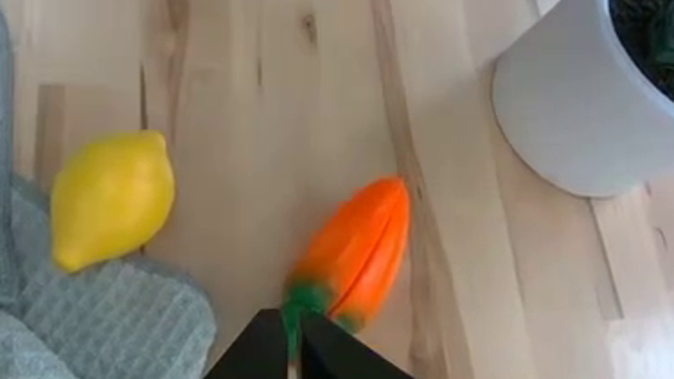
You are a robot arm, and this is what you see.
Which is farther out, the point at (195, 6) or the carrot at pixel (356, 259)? Checking the point at (195, 6) against the carrot at pixel (356, 259), the farther from the camera turns out to be the point at (195, 6).
